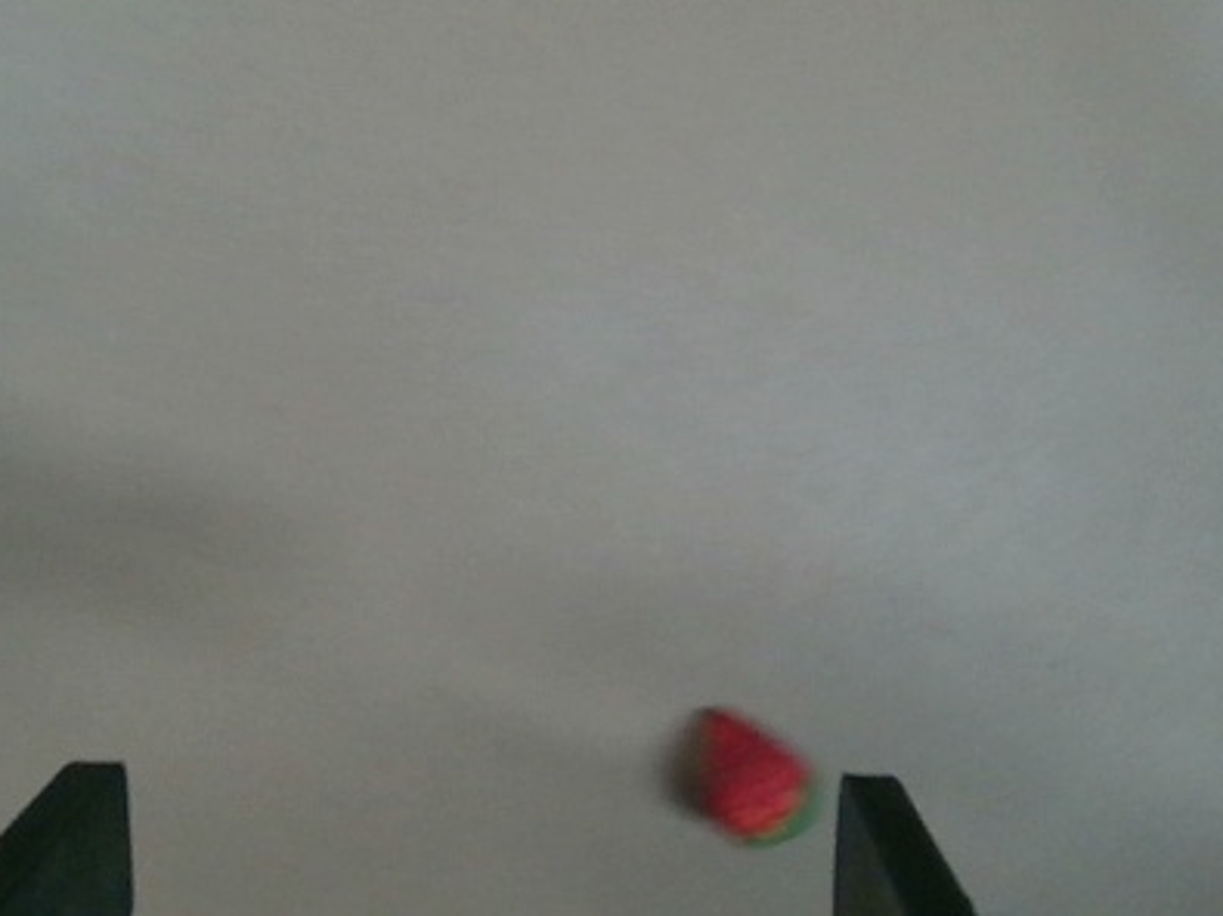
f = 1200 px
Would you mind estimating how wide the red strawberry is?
I'd put it at 39 mm.
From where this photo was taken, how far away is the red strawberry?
329 mm or so.
